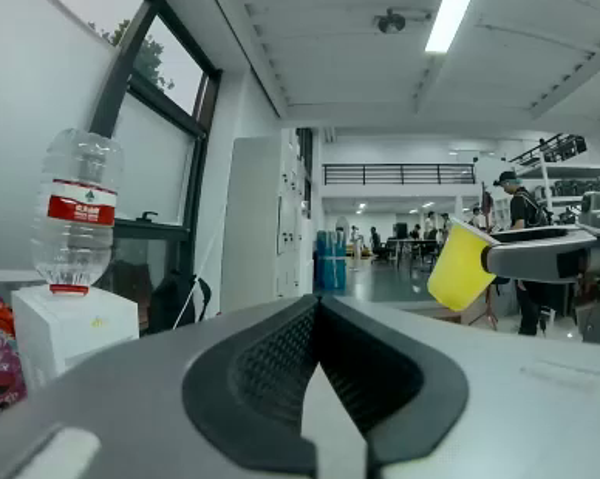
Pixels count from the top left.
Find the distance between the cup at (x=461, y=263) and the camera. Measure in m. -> 0.188 m
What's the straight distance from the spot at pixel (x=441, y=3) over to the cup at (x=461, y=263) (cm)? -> 175.8 cm
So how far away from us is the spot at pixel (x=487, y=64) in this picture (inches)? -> 59.8 in
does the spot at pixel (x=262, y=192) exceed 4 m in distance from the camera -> no
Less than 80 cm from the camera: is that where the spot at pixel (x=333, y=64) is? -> no
